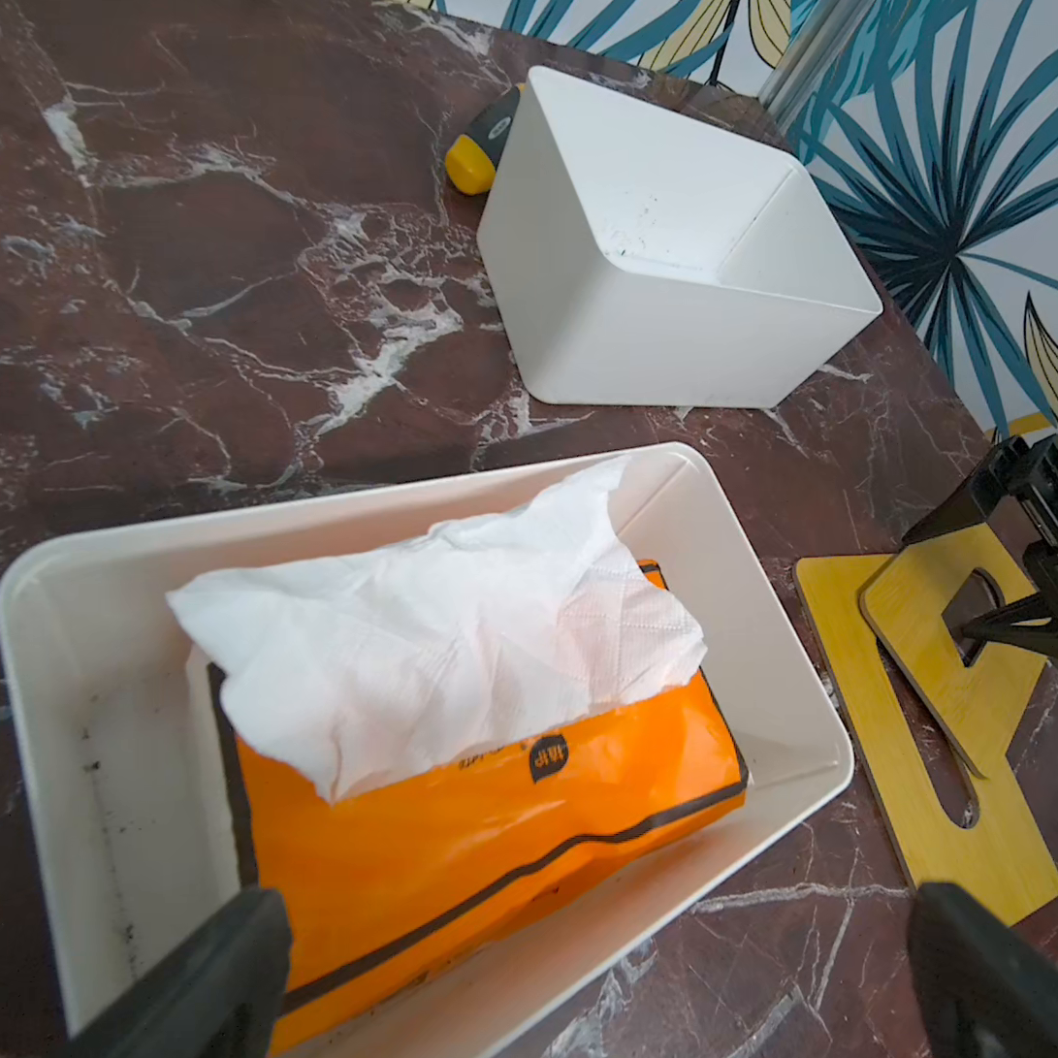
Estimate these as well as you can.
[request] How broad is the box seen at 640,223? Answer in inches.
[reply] Probably around 8.9 in.
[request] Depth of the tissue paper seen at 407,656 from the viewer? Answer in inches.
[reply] Its depth is about 6.6 in.
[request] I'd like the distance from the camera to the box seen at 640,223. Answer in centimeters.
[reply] 43.8 cm from the camera.
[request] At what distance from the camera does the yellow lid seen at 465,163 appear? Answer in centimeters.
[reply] Around 38.8 cm.
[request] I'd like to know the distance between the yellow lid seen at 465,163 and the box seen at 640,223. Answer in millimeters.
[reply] Around 119 mm, point to point.
